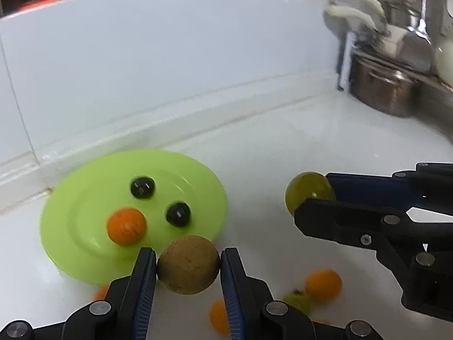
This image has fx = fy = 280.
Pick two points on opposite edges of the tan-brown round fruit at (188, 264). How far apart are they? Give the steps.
Actual span: about 2.6 cm
Edge pixels: (188, 234), (188, 294)
Span in the image = 294 - 234 = 60 px
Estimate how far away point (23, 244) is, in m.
0.29
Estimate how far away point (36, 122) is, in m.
0.32
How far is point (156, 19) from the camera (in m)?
0.34
